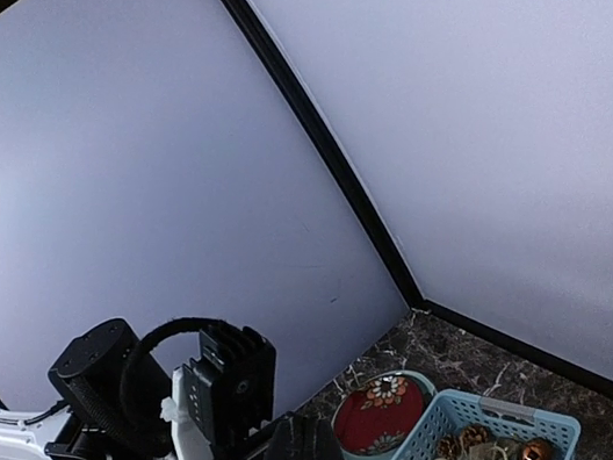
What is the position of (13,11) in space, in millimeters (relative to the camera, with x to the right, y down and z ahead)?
(-507, -382, 486)

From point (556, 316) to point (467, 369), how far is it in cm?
18.5

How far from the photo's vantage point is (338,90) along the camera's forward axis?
0.605 m

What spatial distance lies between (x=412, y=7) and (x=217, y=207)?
460mm

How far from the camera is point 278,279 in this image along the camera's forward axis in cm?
74.5

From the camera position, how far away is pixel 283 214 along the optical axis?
735 millimetres

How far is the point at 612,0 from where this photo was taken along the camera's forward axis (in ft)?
0.635

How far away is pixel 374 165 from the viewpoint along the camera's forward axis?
0.670m

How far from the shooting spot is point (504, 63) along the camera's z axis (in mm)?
321

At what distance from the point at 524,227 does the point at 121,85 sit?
2.120ft

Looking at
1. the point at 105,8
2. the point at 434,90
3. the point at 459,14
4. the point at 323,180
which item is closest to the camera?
the point at 459,14

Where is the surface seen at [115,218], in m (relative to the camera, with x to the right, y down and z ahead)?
(-0.322, -0.019, 0.620)

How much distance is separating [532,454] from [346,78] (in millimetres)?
572

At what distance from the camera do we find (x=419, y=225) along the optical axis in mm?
667

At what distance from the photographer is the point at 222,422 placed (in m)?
0.155

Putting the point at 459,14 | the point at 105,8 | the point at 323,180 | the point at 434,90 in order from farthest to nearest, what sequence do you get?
the point at 323,180 → the point at 105,8 → the point at 434,90 → the point at 459,14

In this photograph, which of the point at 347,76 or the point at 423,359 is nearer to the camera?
the point at 347,76

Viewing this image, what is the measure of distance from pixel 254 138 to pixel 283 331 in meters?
0.372

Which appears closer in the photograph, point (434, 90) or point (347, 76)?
point (434, 90)

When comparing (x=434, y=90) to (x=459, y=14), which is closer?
(x=459, y=14)

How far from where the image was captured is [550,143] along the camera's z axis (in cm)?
33.2

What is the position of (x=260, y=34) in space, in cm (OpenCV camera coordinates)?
(-8.1, -34.9, 64.9)

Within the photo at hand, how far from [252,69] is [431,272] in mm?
507
